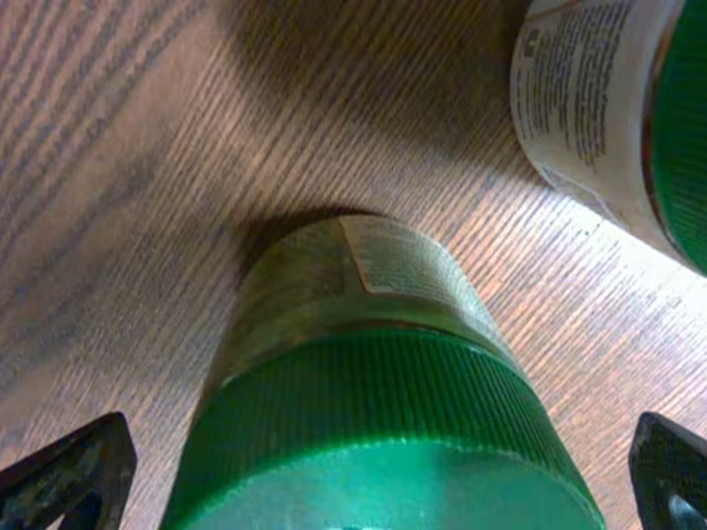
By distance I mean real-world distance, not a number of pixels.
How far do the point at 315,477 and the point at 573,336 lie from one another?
0.12 meters

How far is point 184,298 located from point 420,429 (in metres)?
0.10

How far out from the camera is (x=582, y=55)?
0.252ft

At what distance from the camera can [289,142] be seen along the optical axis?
0.12m

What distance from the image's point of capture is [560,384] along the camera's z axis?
0.516ft

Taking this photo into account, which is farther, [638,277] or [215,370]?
[638,277]

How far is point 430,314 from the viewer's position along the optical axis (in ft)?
0.25

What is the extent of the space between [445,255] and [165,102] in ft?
0.26

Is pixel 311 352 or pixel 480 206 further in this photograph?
pixel 480 206

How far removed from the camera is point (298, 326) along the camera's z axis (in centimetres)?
7.7

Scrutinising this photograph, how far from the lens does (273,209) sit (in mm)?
128

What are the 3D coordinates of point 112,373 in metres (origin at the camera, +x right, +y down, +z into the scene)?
(-0.071, 0.032, 0.146)

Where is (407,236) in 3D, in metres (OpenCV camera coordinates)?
(0.013, -0.007, 0.115)

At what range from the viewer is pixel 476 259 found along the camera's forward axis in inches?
5.36

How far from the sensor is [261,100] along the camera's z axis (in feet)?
0.38

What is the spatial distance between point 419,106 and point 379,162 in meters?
0.02

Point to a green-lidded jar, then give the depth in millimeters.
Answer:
(368,412), 56 millimeters

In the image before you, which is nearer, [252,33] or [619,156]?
[619,156]
